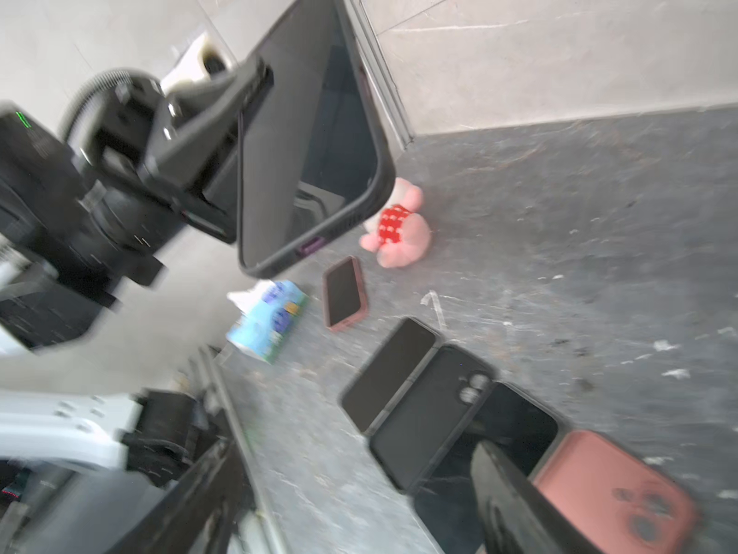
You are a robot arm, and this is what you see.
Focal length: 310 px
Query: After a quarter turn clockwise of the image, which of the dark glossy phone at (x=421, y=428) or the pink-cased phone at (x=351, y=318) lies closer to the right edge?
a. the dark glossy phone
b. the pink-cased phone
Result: b. the pink-cased phone
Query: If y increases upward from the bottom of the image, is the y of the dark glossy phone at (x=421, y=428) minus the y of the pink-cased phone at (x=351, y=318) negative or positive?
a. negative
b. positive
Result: a. negative
